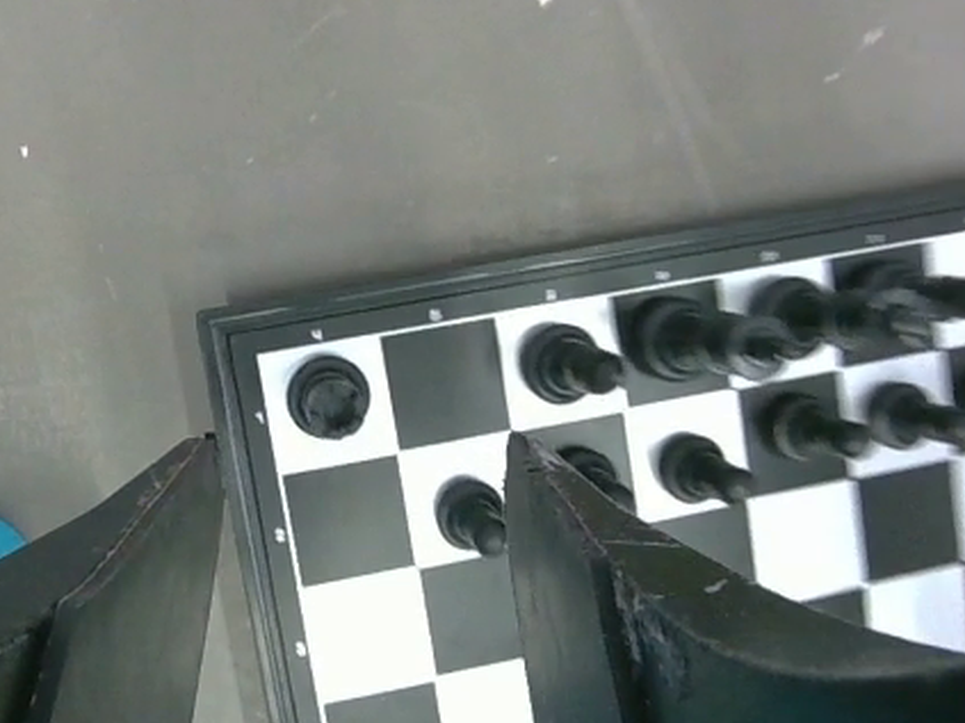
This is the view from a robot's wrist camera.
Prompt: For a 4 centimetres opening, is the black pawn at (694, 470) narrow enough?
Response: yep

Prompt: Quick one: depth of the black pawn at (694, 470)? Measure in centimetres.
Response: around 26.3 centimetres

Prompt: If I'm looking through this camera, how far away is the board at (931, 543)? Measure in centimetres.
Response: around 28.6 centimetres

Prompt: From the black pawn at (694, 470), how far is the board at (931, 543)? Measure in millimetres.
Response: around 94 millimetres

